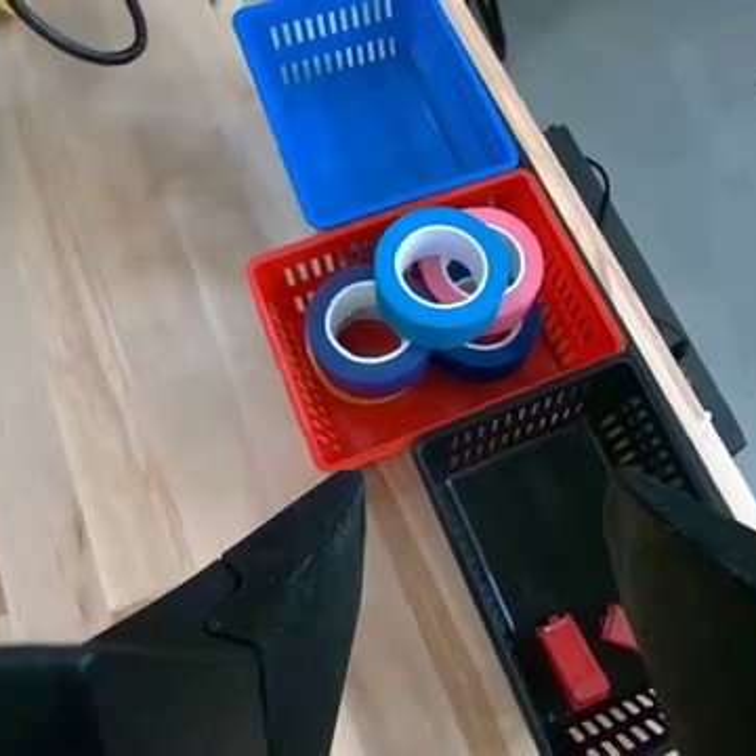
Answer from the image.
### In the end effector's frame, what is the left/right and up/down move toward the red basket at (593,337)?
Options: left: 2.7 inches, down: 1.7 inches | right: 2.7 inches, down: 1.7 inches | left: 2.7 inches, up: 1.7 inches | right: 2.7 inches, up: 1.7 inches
right: 2.7 inches, down: 1.7 inches

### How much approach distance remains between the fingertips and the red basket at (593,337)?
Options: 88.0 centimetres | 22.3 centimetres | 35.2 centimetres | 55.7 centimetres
22.3 centimetres

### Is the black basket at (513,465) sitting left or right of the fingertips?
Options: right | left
right

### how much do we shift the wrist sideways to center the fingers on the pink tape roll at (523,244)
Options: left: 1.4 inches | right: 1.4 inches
right: 1.4 inches

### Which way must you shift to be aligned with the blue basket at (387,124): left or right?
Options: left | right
left

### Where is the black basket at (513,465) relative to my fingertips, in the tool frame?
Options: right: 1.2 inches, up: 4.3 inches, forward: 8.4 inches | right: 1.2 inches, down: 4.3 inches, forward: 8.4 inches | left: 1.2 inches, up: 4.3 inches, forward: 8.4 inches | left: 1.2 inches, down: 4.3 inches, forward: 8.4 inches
right: 1.2 inches, down: 4.3 inches, forward: 8.4 inches

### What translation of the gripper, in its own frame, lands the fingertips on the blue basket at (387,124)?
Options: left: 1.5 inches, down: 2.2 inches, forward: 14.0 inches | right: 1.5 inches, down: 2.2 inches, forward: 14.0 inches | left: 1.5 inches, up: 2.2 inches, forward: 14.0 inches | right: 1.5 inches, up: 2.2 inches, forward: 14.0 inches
left: 1.5 inches, up: 2.2 inches, forward: 14.0 inches

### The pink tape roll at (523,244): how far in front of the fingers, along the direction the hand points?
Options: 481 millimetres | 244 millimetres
244 millimetres

